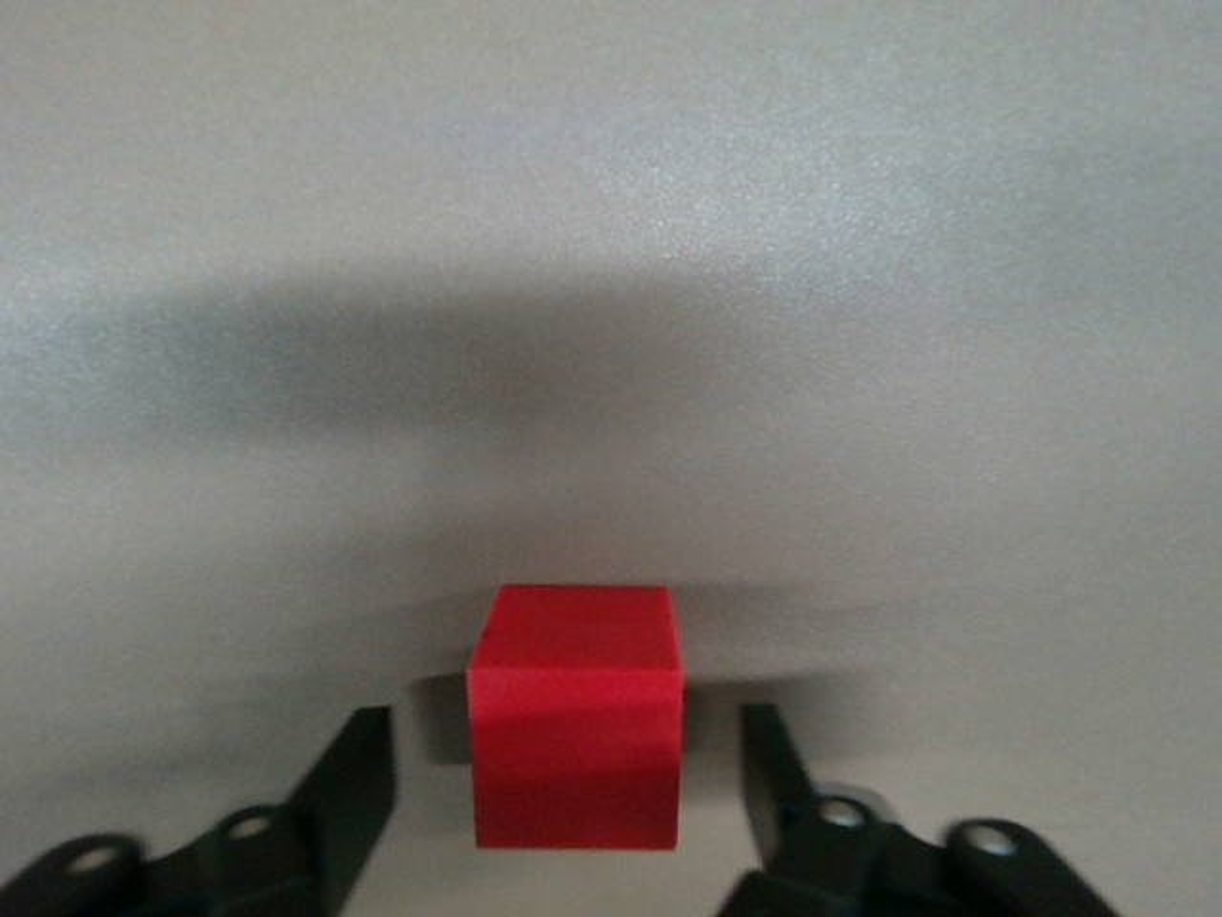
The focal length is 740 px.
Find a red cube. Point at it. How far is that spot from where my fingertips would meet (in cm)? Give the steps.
Where the fingertips would meet: pixel (567, 730), depth ≈ 16.4 cm
Red cube: pixel (575, 673), depth ≈ 12.3 cm
Ahead = object depth − fingertip depth = 12.3 − 16.4 = -4.1 cm
Right of the fingertips ≈ 0.4 cm
Down from the fingertips ≈ -2.4 cm
Straight-line distance = √(ahead² + right² + down²) = √((-4.1)² + 0.4² + (-2.4)²) = 4.8 cm
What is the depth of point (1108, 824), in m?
0.16
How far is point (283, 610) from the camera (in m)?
0.15
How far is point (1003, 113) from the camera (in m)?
0.13
